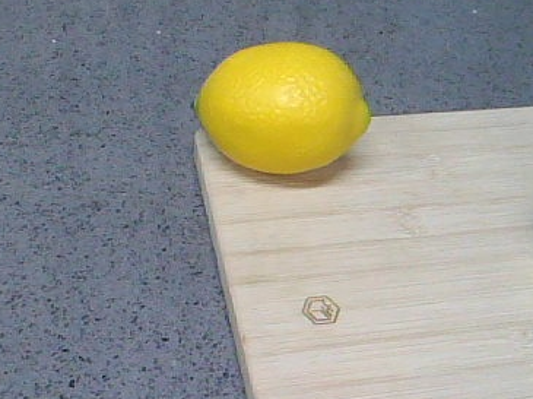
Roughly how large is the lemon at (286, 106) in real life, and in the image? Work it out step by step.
Real size ≈ 7.8 cm
Edge pixels: (210, 135), (356, 80)
Apparent size = √((356 − 210)² + (135 − 80)²) = 156 px
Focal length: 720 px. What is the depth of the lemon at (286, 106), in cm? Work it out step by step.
Distance = focal length × real size ÷ apparent size = 720 × 7.8 ÷ 156 = 36.0 cm
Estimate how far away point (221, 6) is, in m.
0.54
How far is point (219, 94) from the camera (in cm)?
36.0
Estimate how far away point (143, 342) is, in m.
0.34
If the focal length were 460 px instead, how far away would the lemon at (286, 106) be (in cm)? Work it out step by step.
Distance = focal length × real size ÷ apparent size = 460 × 7.8 ÷ 156 = 23.0 cm
